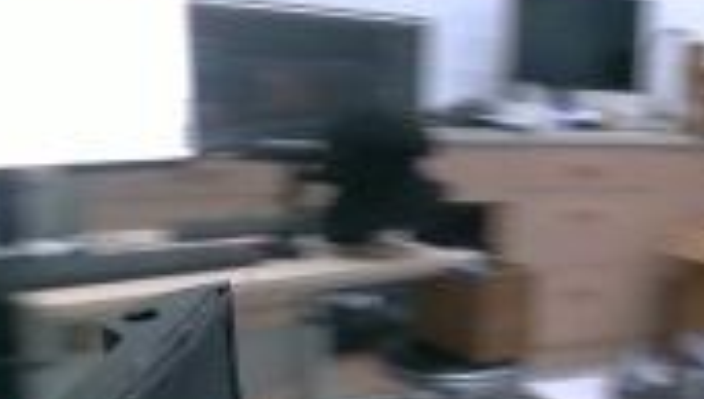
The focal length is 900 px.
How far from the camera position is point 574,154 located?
2.958 metres

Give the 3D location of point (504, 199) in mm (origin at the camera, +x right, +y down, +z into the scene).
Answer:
(497, 1, 2880)

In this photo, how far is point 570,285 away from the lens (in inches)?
117.57

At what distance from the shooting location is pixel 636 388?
7.862 ft

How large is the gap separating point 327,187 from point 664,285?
72.83 inches

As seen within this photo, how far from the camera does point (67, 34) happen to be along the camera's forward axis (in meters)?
1.664

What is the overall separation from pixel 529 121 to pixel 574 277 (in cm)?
56.0

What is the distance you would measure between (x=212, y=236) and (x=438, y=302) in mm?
462

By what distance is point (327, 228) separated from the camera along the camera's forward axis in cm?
173.9

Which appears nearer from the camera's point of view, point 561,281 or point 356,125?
point 356,125

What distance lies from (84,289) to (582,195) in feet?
6.458

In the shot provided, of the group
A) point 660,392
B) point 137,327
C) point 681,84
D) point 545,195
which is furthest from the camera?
point 681,84

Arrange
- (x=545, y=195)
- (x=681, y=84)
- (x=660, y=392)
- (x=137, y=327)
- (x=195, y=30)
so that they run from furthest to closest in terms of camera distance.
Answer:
(x=681, y=84)
(x=545, y=195)
(x=660, y=392)
(x=195, y=30)
(x=137, y=327)

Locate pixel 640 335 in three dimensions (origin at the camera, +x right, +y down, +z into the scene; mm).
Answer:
(1042, 488, 3104)

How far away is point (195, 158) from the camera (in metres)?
1.837

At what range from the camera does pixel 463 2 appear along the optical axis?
3.384 metres

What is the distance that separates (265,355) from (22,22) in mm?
835

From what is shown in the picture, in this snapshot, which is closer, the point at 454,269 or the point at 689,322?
the point at 454,269

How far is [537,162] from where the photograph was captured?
9.551 ft

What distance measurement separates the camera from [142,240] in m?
1.780

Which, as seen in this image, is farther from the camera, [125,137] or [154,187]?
[154,187]

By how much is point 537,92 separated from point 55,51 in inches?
81.46

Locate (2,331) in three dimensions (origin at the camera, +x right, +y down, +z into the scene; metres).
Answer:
(-0.952, 0.371, 2.603)
